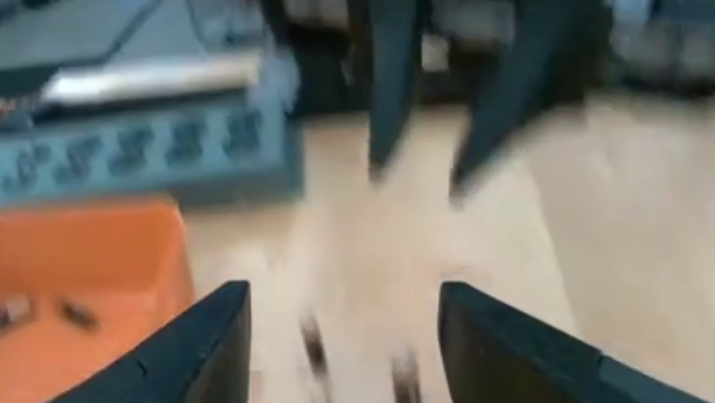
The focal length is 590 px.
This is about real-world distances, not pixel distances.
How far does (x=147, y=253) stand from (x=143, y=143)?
15.5 cm

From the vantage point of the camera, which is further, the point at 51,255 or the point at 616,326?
the point at 51,255

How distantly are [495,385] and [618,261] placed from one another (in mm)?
341

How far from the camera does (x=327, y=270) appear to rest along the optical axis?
416 mm

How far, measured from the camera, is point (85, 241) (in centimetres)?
38.5

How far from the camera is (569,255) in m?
0.402

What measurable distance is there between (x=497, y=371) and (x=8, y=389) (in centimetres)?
38.1

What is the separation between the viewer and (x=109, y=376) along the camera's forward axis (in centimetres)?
6.5

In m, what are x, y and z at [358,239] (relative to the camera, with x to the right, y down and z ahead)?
(-0.001, 0.028, 0.438)

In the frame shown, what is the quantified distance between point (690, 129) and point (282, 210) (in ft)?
1.095

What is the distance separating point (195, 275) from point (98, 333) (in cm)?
7.9

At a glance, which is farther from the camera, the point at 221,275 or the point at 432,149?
the point at 432,149

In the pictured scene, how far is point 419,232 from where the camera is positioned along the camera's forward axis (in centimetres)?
43.6

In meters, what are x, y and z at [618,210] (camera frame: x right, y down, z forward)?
(0.182, 0.007, 0.430)

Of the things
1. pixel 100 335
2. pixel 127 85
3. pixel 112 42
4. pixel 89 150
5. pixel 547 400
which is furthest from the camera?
pixel 112 42

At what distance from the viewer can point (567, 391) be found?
69mm

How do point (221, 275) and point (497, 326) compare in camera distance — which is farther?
point (221, 275)

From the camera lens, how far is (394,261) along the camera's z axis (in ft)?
1.361

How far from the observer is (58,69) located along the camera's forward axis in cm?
301.5

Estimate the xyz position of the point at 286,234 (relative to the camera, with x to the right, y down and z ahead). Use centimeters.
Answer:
(-5.6, 2.5, 45.1)

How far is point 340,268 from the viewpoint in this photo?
41.6 centimetres

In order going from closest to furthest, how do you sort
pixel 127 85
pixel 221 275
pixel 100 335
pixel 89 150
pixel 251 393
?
pixel 251 393 < pixel 100 335 < pixel 221 275 < pixel 89 150 < pixel 127 85

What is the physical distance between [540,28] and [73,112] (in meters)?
0.572
